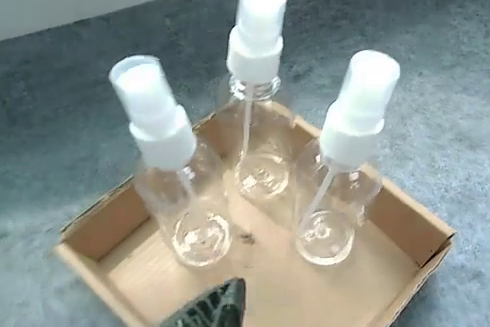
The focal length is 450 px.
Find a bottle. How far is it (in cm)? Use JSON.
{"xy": [179, 174], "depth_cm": 19.7}
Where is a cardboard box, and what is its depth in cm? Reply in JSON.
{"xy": [315, 319], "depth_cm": 26.3}
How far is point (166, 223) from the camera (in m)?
0.224
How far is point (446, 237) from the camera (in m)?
0.247
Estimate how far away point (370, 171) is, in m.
0.203
